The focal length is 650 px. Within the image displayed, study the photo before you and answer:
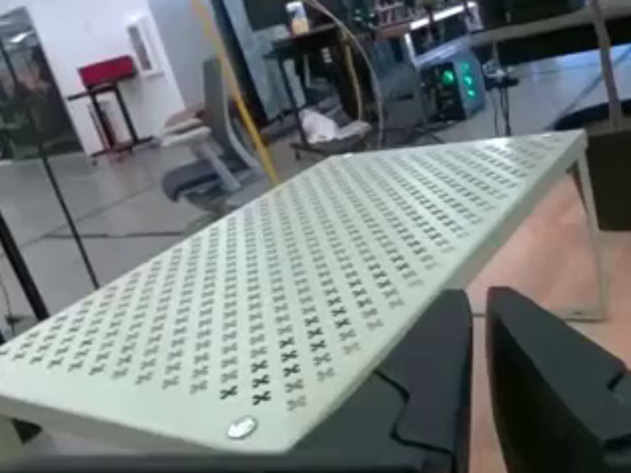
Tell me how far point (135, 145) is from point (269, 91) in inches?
53.91

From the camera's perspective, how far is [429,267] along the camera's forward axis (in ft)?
0.917

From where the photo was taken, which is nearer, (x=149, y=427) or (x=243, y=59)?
(x=149, y=427)

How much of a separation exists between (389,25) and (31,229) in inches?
117.63

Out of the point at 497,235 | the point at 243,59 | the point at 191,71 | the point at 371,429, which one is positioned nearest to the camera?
the point at 371,429

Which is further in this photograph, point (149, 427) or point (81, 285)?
point (81, 285)

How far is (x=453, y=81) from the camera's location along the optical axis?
4.845 metres

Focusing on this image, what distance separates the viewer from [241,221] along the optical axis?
17.36 inches

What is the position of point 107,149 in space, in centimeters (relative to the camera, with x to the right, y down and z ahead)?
(-178.2, -76.8, 591.0)

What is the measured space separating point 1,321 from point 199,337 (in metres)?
3.226

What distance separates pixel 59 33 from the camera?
18.503 feet

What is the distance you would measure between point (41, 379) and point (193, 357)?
72 millimetres

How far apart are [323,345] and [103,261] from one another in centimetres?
394.1

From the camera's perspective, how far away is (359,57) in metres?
4.700

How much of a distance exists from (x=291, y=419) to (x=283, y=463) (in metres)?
0.173

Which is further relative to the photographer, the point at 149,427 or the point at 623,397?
the point at 149,427

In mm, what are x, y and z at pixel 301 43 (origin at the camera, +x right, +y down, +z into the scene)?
(-89, -1358, 4538)

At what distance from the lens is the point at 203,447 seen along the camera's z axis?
21.0 centimetres

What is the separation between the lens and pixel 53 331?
0.345m

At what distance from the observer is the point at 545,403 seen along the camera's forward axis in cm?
7.2

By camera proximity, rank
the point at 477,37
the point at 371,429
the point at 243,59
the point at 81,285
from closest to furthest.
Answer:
1. the point at 371,429
2. the point at 477,37
3. the point at 81,285
4. the point at 243,59

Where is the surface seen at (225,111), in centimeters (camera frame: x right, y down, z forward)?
(-47.5, -68.2, 358.3)

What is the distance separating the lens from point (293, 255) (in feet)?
1.137
